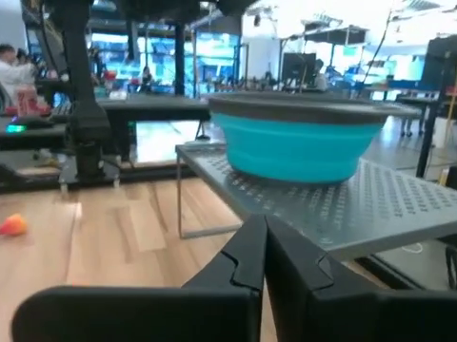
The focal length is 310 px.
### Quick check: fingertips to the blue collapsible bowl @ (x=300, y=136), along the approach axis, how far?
Approx. 15.1 cm

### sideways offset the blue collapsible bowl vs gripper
Right: 3.9 cm

